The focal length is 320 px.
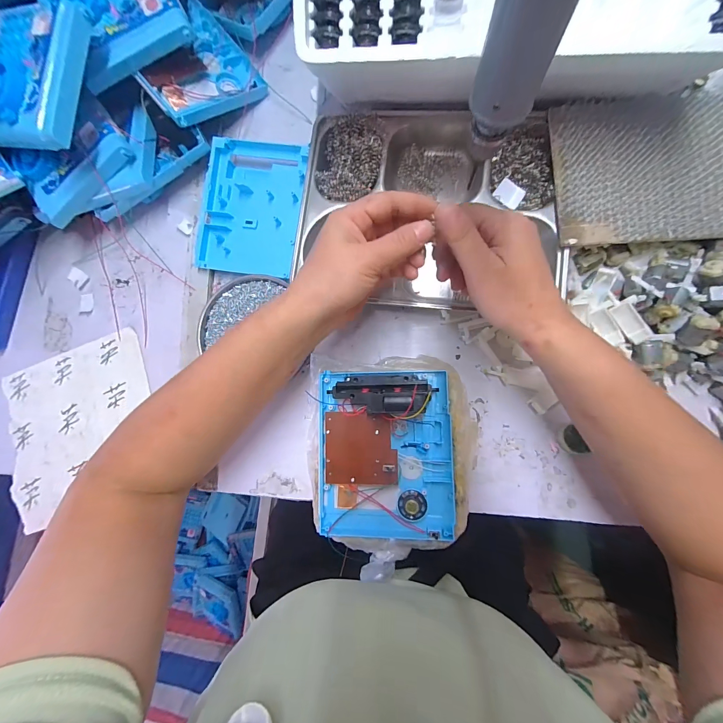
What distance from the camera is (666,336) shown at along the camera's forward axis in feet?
0.99

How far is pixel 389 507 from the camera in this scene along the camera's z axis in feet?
1.06

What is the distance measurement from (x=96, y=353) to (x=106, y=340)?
0.075 feet

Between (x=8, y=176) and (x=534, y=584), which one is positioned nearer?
(x=8, y=176)

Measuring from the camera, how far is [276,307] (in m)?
0.24

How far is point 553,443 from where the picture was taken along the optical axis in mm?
337

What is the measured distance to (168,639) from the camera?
551mm

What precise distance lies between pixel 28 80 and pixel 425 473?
53.4 cm

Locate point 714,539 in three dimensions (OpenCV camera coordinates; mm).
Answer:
(235, 118, 215)

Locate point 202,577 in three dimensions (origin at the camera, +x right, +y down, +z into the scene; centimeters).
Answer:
(-44.3, 60.2, 90.0)

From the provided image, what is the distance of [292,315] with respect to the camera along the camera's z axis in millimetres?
242

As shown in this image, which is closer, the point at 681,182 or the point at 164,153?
the point at 681,182

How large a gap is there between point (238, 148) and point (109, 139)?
13.5 centimetres

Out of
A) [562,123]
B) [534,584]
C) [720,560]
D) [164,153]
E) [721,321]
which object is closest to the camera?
[720,560]

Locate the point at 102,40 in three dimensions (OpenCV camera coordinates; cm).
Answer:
(-27.0, -33.5, 33.6)

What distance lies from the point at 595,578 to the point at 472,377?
2.845ft

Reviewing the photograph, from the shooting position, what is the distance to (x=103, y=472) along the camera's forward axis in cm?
24.7

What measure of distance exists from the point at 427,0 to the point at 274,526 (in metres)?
0.61

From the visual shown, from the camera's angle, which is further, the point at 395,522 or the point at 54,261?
the point at 54,261

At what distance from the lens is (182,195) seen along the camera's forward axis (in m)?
0.42

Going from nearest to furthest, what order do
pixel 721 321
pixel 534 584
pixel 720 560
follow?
pixel 720 560 < pixel 721 321 < pixel 534 584

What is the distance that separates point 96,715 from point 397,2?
1.640 feet

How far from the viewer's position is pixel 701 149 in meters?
0.31
